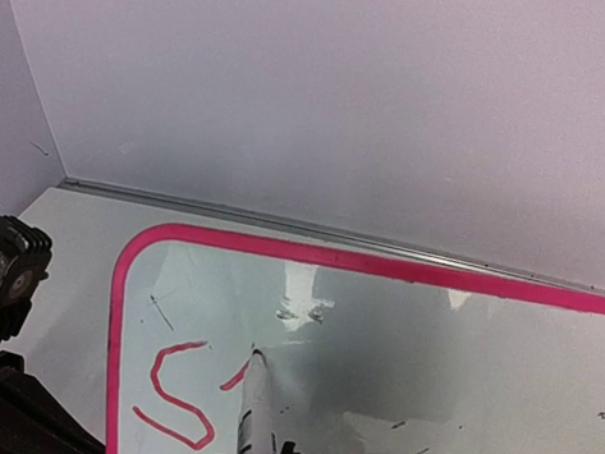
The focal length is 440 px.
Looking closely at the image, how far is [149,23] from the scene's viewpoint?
477 mm

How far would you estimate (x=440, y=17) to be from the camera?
376mm

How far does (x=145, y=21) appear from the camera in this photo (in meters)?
0.476

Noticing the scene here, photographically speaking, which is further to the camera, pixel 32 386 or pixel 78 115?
pixel 78 115

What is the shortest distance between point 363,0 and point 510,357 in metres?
0.369

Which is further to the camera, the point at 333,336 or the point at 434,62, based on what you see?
the point at 434,62

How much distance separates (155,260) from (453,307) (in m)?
0.103

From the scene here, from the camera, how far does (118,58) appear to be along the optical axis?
20.57 inches

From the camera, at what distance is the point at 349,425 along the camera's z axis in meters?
0.141

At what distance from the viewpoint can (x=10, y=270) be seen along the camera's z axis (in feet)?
0.475

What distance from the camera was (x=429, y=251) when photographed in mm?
540

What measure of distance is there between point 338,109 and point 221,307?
0.371 metres

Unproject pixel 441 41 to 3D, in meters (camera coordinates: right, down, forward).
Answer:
(0.138, -0.180, 0.391)

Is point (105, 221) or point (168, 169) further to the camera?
point (168, 169)

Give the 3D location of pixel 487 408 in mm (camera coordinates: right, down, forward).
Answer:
(64, 59, 131)

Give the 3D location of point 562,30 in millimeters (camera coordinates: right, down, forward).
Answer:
(245, -184, 338)

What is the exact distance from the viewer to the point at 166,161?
24.09 inches

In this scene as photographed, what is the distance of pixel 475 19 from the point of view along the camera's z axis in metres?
0.366

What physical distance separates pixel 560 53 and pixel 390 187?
250 millimetres

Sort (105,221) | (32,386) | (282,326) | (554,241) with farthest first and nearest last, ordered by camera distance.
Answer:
(105,221) → (554,241) → (32,386) → (282,326)

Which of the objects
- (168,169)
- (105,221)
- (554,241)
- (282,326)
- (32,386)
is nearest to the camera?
(282,326)

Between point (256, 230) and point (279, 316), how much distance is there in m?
0.424
